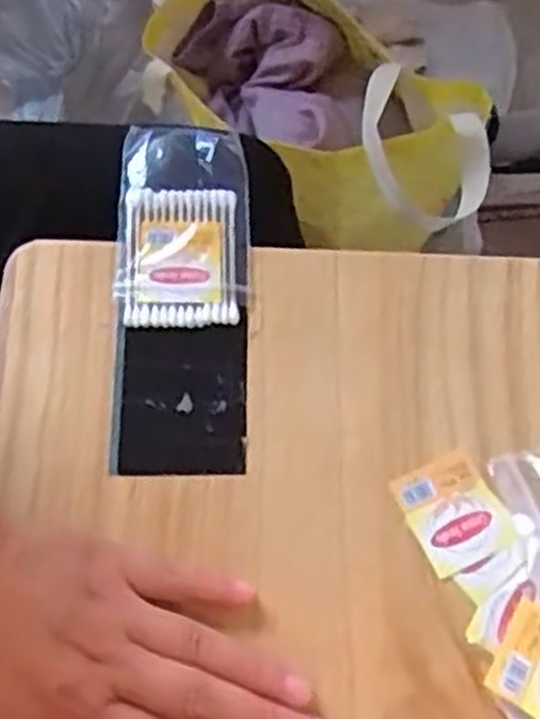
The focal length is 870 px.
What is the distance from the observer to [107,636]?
34.0cm

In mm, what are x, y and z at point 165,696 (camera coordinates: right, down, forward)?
(-40, 124, 343)

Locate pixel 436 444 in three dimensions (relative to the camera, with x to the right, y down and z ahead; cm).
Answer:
(7.3, 3.6, 40.9)

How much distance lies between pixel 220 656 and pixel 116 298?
0.533 ft

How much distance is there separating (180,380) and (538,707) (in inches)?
7.46

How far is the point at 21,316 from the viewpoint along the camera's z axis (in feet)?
1.337

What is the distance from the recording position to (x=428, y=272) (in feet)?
1.405

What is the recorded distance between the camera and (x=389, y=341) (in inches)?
16.44

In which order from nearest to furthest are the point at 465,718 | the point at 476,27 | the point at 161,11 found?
the point at 465,718 < the point at 161,11 < the point at 476,27

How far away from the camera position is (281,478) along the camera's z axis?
393 mm

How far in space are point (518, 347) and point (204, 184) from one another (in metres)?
0.169

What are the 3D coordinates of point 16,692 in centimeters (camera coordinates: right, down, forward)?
(-9.1, 11.7, 32.2)

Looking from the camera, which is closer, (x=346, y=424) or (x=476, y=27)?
(x=346, y=424)

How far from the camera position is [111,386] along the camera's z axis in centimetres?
40.0

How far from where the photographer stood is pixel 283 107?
2.663ft

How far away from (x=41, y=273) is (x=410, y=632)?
22.8 cm

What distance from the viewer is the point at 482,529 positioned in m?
0.398

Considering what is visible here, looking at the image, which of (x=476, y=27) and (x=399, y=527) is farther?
(x=476, y=27)

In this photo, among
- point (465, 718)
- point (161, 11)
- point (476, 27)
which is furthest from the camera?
point (476, 27)

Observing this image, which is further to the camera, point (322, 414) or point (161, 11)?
point (161, 11)

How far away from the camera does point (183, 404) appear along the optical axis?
0.399 metres

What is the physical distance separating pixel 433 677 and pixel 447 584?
0.118 ft

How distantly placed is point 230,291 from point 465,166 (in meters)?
0.374
